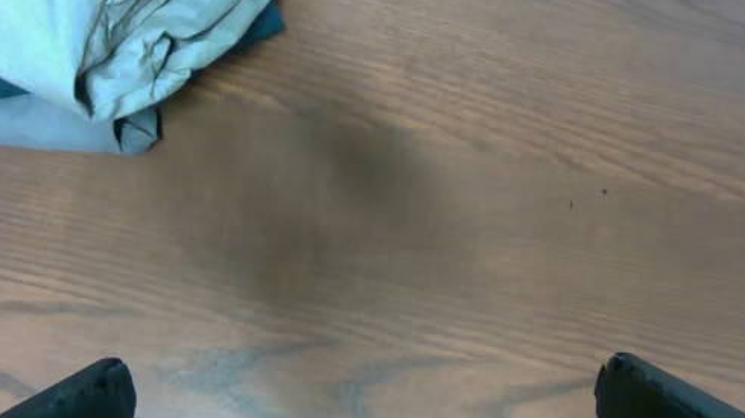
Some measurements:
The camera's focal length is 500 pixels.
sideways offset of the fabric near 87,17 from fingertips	left: 16.6 cm
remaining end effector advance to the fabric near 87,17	23.9 cm
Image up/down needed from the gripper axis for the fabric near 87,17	up
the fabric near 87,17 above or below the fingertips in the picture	above
